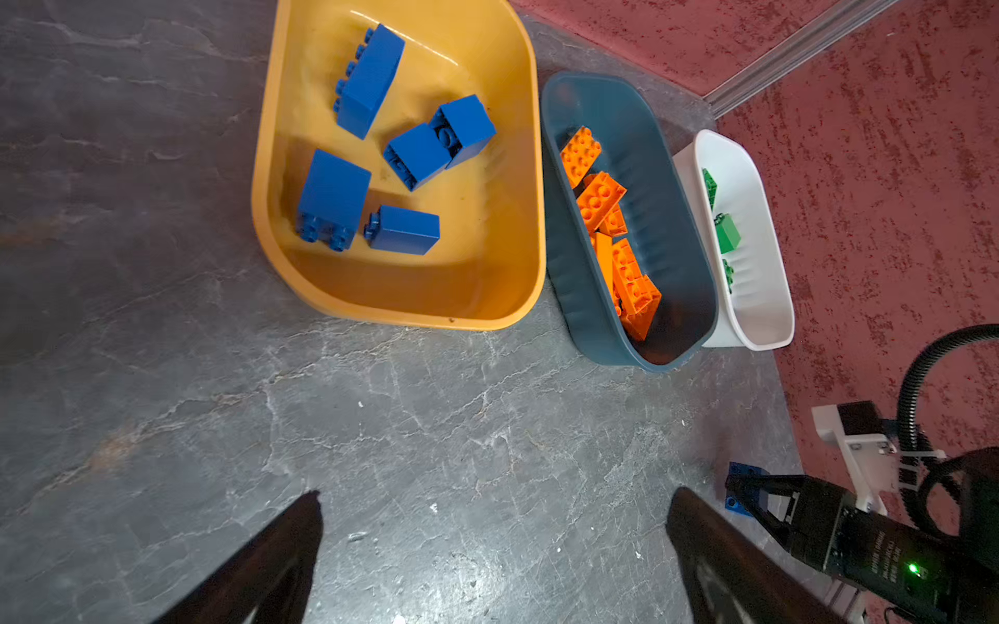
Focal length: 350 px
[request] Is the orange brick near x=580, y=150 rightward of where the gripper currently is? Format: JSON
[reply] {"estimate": true}
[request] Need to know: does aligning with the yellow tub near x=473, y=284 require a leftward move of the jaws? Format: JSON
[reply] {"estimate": true}
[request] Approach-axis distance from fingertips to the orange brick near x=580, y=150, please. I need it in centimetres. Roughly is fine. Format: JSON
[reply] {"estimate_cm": 32}
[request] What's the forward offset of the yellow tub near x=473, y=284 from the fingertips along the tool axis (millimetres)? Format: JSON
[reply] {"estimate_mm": 192}
